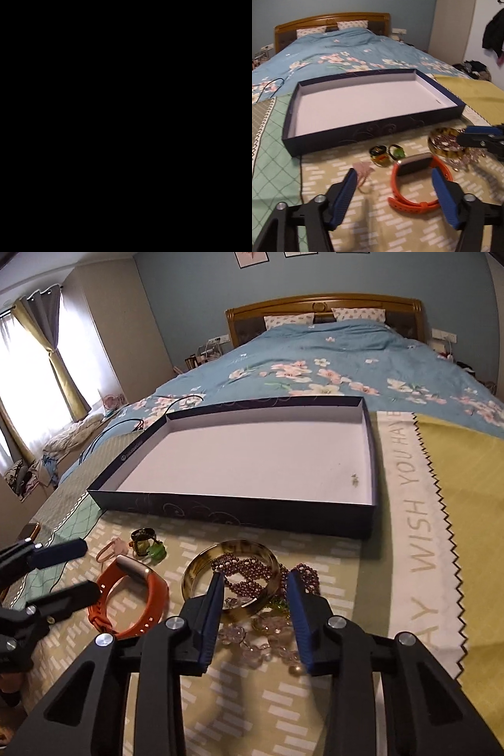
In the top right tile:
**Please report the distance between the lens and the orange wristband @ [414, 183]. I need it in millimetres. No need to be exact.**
147

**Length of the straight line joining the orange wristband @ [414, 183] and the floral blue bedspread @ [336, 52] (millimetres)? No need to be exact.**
921

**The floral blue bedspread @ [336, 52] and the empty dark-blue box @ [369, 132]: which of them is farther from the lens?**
floral blue bedspread

